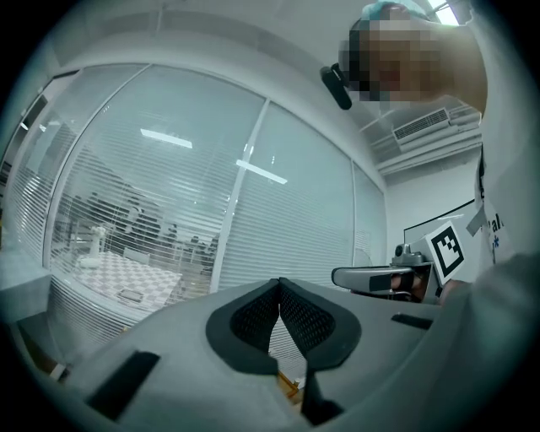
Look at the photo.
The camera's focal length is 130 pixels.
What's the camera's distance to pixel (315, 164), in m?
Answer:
Approximately 0.939 m.
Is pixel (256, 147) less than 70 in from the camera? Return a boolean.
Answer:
true
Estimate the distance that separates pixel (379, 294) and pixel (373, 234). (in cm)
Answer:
Somewhere around 156.0 cm.
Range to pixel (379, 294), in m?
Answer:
The camera is 0.113 m from pixel (379, 294).
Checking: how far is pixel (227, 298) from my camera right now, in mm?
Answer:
That's 70 mm.
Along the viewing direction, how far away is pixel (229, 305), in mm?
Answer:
Looks like 64 mm.
